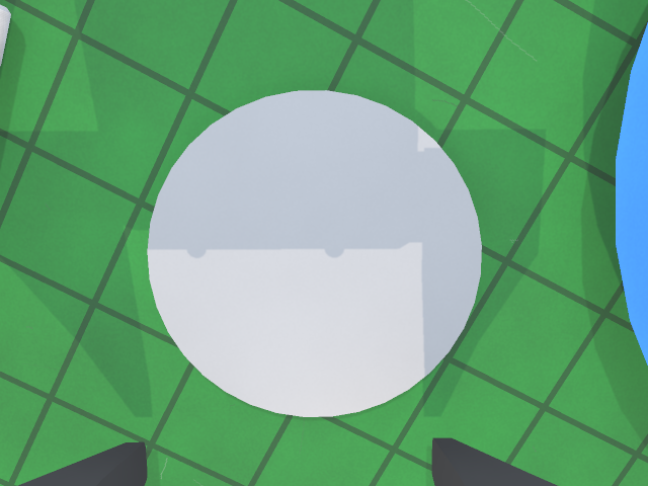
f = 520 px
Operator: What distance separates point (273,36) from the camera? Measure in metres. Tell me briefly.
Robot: The distance from the camera to point (273,36) is 0.131 m.
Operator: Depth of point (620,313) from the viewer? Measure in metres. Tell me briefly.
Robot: The depth at point (620,313) is 0.143 m.
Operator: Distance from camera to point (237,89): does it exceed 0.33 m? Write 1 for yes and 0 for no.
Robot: 0
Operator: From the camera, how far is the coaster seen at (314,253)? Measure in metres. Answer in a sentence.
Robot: From the viewpoint of this photo, the coaster seen at (314,253) is 0.137 m away.
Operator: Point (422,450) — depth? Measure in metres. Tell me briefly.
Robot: Point (422,450) lies at roughly 0.151 m from the camera.
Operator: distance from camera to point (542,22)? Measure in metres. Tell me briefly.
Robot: In camera coordinates, point (542,22) has a depth of 0.130 m.
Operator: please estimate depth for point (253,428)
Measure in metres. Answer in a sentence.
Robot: The distance from the camera to point (253,428) comes out to 0.150 m.
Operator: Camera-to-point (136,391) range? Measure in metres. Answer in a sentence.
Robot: Seen from the camera, point (136,391) lies at a depth of 0.148 m.
